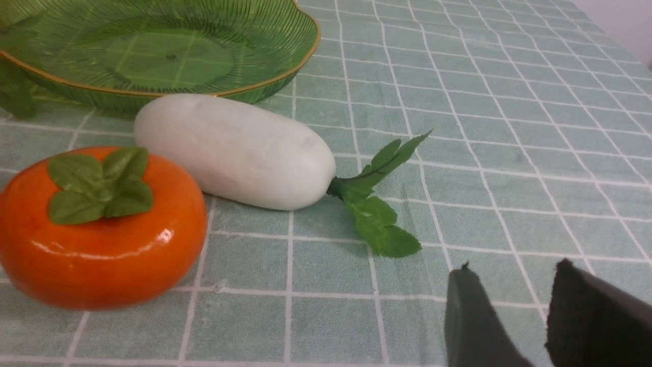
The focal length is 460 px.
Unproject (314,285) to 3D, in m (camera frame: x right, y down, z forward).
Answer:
(-0.012, 0.051, 0.252)

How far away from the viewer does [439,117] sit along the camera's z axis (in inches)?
15.77

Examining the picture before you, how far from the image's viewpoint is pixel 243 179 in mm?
259

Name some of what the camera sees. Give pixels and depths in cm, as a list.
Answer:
- radish [234,150]: 25.5 cm
- green plate [168,56]: 40.0 cm

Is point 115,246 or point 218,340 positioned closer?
point 115,246

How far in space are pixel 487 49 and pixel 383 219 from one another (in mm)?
329

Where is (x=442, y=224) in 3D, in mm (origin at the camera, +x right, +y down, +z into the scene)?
(70, 21, 302)

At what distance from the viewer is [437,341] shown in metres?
0.236

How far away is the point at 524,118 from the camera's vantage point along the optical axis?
16.59 inches

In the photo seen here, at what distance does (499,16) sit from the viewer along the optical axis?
0.614 meters

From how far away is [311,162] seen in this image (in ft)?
0.857

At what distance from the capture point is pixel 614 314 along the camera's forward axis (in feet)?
0.302

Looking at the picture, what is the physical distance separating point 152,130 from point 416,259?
17.1 cm

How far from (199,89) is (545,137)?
0.965ft

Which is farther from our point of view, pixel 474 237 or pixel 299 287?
pixel 474 237

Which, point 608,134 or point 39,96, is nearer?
point 39,96

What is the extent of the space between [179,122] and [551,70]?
0.417m

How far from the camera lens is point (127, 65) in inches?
14.96
